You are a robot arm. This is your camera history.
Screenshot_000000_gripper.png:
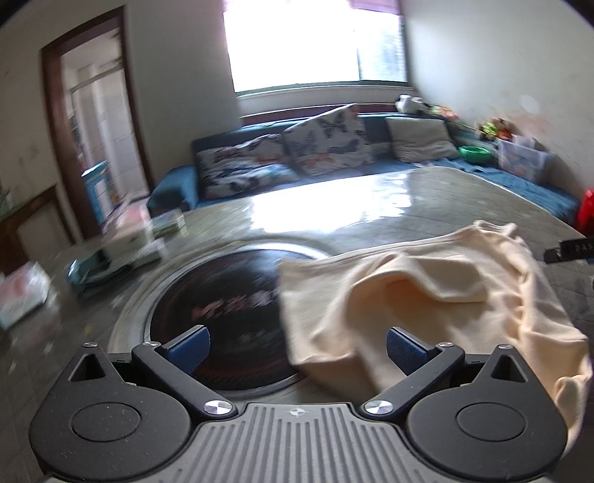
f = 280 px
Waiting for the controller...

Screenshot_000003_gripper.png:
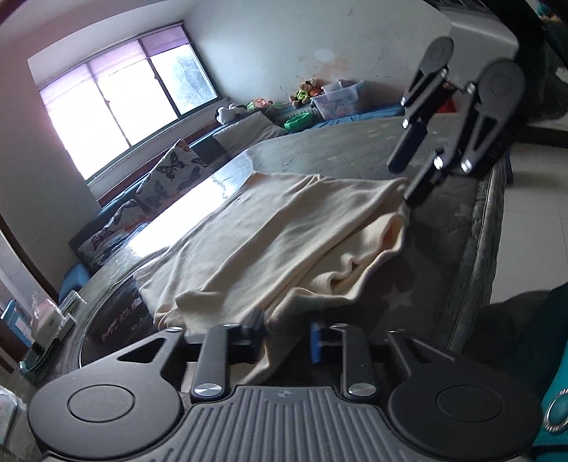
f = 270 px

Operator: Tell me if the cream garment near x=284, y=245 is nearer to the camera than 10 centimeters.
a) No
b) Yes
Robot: a
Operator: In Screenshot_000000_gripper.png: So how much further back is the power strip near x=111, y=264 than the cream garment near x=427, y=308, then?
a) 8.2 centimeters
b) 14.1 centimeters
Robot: b
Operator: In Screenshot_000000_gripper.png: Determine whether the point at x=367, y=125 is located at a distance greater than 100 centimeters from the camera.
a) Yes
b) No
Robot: a
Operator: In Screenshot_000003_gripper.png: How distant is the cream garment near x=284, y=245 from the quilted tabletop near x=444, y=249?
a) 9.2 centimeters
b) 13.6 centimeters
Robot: b
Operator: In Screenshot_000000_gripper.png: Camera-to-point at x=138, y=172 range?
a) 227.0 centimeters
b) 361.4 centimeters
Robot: b
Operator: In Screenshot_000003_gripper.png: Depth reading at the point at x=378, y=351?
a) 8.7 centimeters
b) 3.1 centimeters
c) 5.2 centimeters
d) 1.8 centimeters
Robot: a
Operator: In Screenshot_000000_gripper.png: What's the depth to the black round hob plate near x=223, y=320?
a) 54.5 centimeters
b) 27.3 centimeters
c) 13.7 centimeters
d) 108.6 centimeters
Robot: b
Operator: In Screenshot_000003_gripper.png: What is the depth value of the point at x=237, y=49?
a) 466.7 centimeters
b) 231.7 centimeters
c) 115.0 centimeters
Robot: b
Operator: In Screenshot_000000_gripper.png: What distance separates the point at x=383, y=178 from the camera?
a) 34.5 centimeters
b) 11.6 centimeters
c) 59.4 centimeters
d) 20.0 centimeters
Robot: c
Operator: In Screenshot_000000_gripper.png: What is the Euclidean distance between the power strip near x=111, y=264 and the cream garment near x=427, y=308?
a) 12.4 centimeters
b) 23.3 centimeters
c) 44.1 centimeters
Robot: c
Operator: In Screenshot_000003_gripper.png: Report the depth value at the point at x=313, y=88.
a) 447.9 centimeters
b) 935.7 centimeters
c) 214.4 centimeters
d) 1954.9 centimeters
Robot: c
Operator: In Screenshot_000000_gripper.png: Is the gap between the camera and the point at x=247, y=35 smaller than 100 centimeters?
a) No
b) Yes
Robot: a
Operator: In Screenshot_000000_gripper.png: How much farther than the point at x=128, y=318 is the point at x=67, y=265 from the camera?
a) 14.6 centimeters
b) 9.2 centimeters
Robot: a
